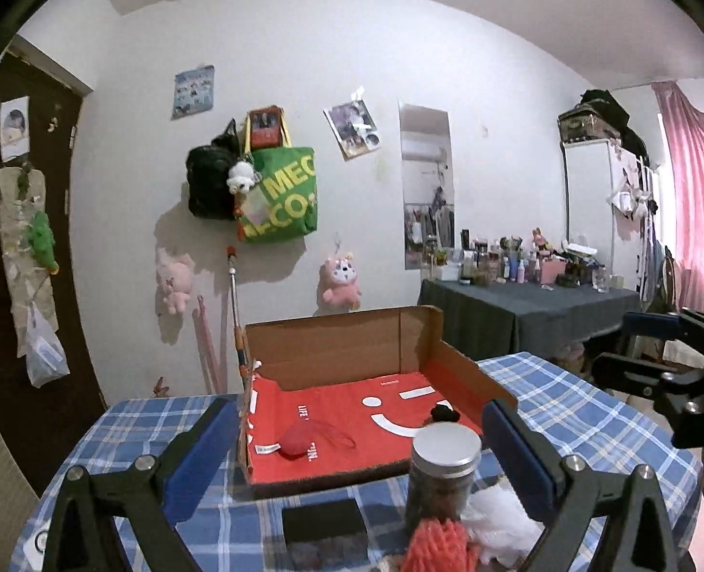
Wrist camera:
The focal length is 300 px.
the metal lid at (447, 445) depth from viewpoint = 19.9 cm
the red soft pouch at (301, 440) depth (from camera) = 34.8 cm
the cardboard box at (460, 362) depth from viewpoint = 47.2 cm
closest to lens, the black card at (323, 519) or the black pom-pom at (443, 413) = The black card
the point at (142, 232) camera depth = 112.2 cm
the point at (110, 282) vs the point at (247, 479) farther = The point at (110, 282)
